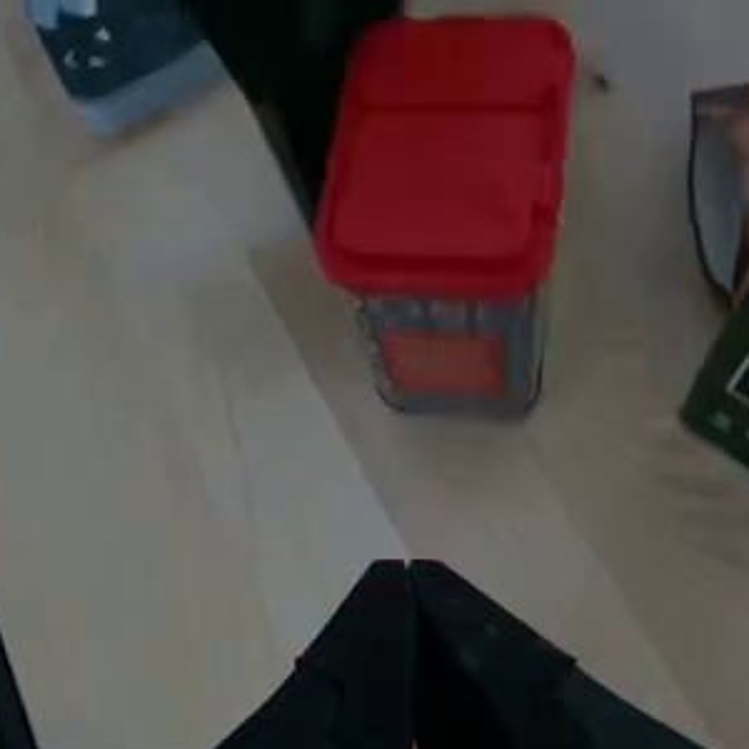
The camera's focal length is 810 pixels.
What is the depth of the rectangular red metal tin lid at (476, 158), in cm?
17.1
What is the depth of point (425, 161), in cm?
16.8
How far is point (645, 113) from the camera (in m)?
0.251
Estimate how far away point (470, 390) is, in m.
0.215
